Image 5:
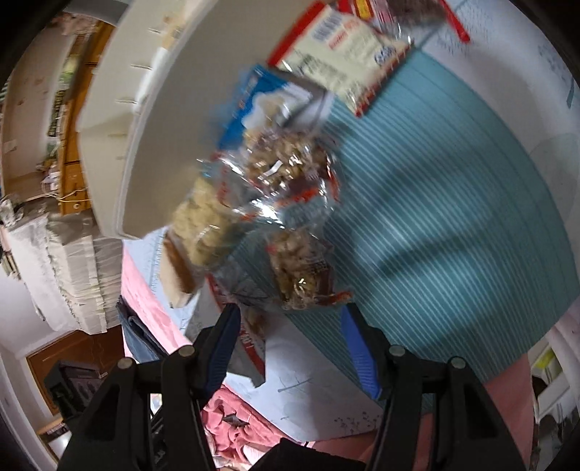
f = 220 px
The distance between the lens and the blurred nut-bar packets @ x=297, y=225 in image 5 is 14 centimeters.
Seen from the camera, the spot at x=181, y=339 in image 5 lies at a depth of 60 centimeters.
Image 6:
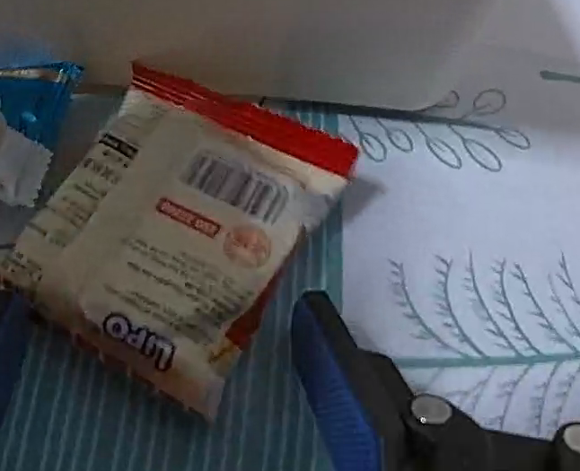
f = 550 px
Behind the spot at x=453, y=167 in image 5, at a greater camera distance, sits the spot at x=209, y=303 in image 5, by 6 centimeters.
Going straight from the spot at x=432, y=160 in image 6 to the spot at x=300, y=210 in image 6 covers 6 centimeters.
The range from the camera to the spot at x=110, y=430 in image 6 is 12 centimeters.
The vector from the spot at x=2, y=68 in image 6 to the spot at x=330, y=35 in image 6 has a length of 10 centimeters.
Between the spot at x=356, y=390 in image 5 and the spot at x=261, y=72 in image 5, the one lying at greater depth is the spot at x=356, y=390 in image 5.
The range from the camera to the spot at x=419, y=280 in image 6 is 15 centimeters.
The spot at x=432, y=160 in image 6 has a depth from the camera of 17 centimeters.
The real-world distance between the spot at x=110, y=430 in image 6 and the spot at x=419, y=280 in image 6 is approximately 9 centimeters.
